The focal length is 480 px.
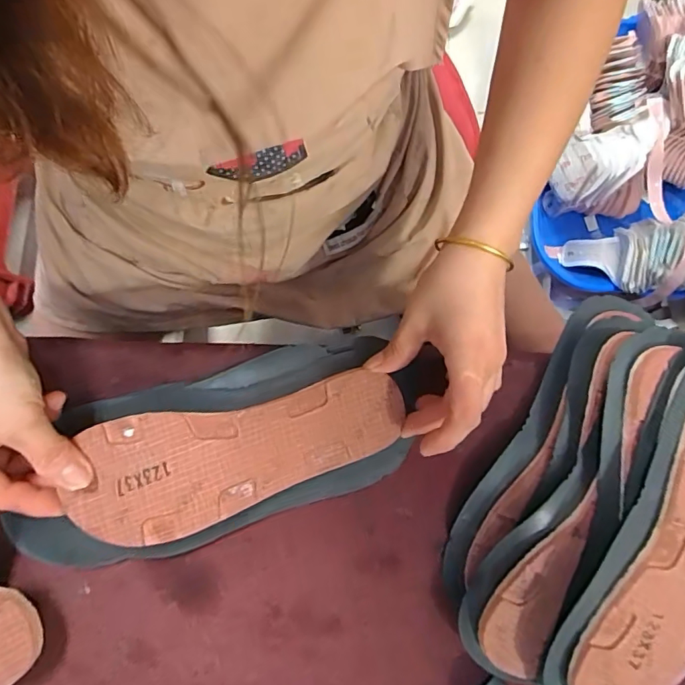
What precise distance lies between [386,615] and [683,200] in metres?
1.102

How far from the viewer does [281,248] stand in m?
0.412

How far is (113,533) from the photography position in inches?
13.22

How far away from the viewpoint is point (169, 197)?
0.351 metres

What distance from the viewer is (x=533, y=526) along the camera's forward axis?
0.320 m

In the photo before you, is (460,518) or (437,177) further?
(437,177)

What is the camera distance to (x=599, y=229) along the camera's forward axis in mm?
1013

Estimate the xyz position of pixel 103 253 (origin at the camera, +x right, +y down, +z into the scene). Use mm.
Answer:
(-218, -85, 456)

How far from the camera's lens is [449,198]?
17.11 inches

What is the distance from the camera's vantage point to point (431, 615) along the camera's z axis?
0.342 meters

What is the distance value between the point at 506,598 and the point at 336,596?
0.115m

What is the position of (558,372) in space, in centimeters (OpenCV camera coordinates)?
(16.3, 2.0, 34.4)

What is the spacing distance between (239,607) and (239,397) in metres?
0.142

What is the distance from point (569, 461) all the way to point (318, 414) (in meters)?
0.176

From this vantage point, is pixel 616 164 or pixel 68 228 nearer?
pixel 68 228

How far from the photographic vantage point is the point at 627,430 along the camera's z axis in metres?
0.304

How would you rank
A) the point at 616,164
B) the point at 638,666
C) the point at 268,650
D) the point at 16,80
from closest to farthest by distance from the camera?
the point at 16,80 → the point at 638,666 → the point at 268,650 → the point at 616,164

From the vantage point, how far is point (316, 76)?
19.8 centimetres

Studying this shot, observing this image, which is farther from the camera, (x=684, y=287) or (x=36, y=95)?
(x=684, y=287)

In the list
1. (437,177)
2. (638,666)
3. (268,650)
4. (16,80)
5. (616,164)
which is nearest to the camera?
(16,80)

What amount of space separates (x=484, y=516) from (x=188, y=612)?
214mm

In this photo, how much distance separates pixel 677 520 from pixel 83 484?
370 mm

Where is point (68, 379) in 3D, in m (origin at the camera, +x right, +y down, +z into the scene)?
(-0.197, 0.024, 0.371)
